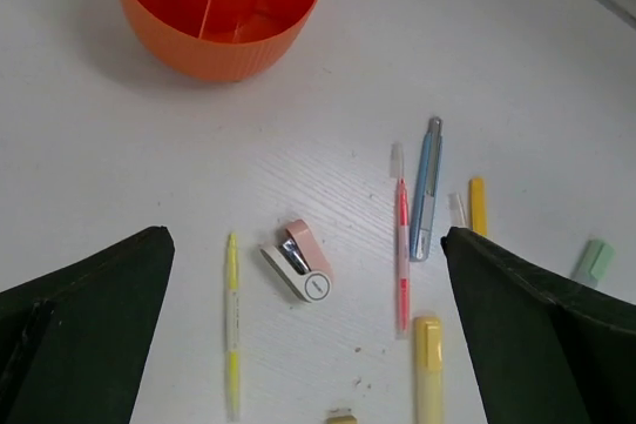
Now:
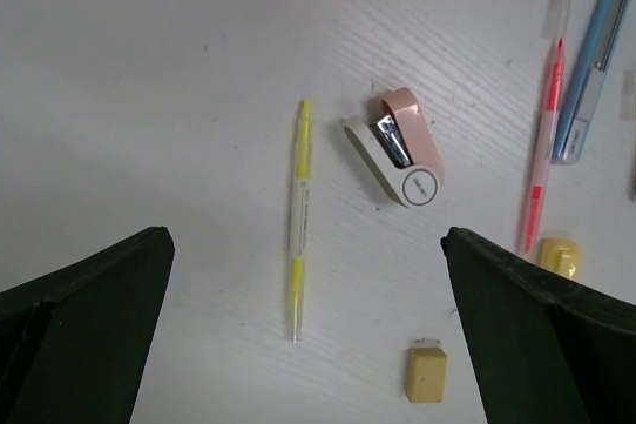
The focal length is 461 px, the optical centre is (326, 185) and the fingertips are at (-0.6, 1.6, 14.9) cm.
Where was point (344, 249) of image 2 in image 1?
[268, 341]
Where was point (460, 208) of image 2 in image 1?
[351, 300]
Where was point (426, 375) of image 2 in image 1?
out of view
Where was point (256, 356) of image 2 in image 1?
out of view
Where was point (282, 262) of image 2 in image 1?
[222, 356]
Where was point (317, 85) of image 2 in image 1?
[239, 222]
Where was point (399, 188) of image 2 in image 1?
[302, 289]
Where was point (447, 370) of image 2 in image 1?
out of view
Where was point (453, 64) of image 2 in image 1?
[332, 200]
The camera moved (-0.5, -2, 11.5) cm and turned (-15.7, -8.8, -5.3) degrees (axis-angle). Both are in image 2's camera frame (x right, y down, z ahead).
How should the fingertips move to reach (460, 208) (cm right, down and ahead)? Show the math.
In image 1: (351, 300)
Lens distortion: small
Without the rotation = (351, 300) rotated by (15.7, 8.8, 5.3) degrees = (417, 177)
Parallax in x = 417 - 460 = -43 px
Pixels from centre = 417 - 326 = 91 px
Depth = (focal length * move right - pixels from centre * move ahead) / parallax = (461 * (-0.5) - 91 * 11.5) / (-43) = (-230.5 - 1046.5) / (-43) = -1277 / (-43) = 29.7 cm
Right of the camera = (x - centre x) * depth / focal length = (460 - 326) * 29.7 / 461 = 8.6 cm
Down from the camera = (y - centre y) * depth / focal length = (208 - 185) * 29.7 / 461 = 1.5 cm
Offset = (right, down, depth) - fingertips = (8.6, 1.5, 29.7) - (-0.6, 1.6, 14.9) = (9.2, -0.1, 14.8) cm
Between the fingers? no
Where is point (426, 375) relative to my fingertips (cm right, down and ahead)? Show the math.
In image 1: out of view, so can't triangulate
Depth by eye ≈ 29.5 cm
Right of the camera ≈ 6.5 cm
Down from the camera ≈ 12.3 cm
Offset = (right, down, depth) - fingertips = (6.5, 12.3, 29.5) - (-0.6, 1.6, 14.9) = (7.1, 10.7, 14.6) cm
Between the fingers? no
